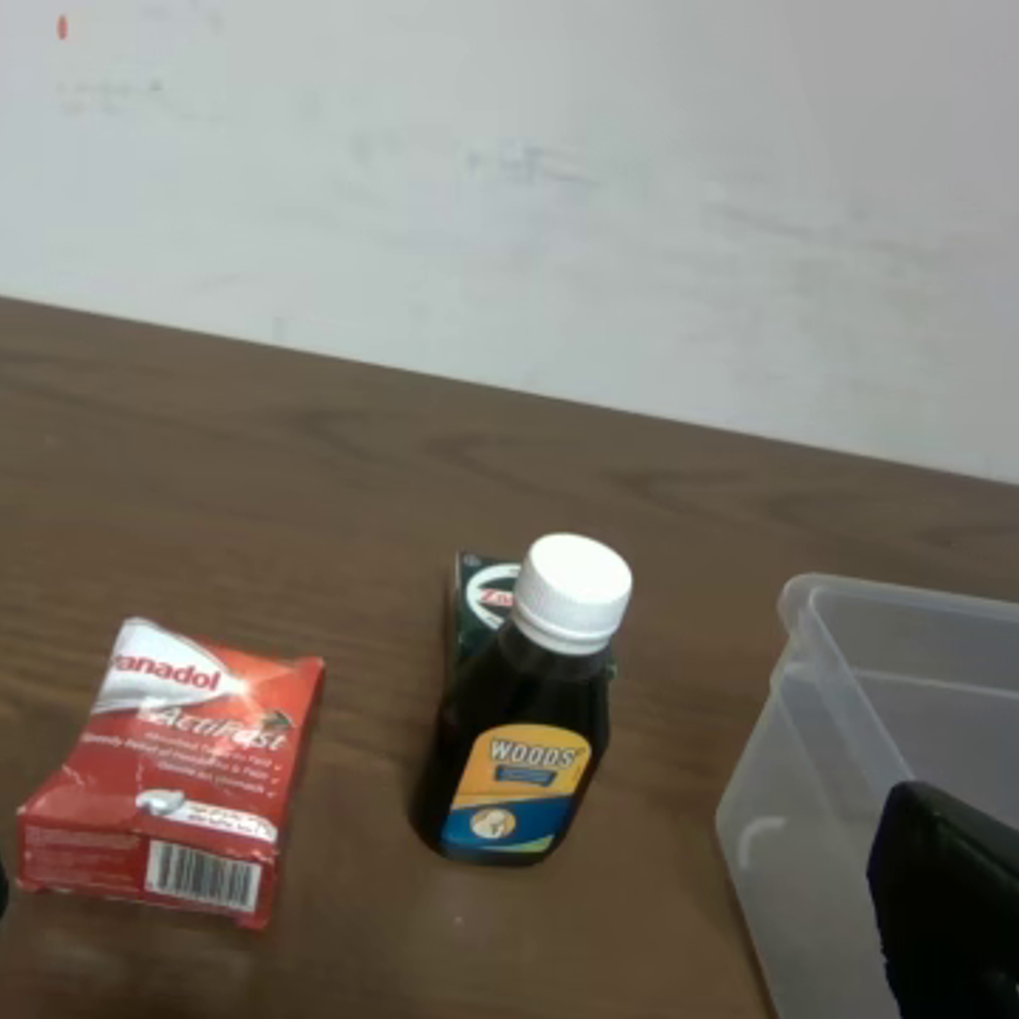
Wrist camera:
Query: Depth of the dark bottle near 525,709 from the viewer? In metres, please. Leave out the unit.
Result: 0.258
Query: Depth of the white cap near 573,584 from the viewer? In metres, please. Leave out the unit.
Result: 0.245
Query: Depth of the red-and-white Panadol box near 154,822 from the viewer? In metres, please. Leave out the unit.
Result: 0.245
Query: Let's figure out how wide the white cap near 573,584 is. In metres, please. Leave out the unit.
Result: 0.029
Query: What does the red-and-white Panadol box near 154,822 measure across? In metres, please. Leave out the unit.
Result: 0.061
